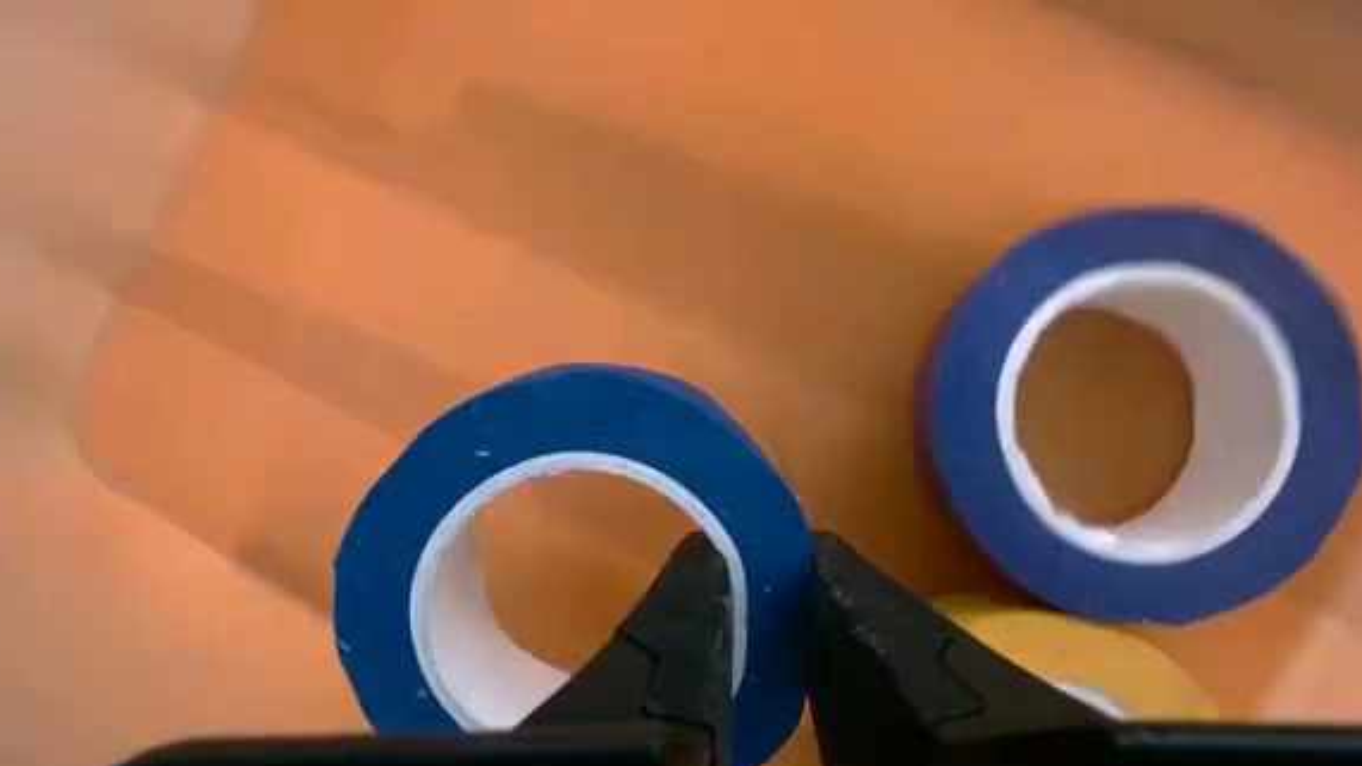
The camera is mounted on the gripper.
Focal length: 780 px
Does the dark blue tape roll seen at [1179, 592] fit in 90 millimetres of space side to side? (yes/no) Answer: Yes.
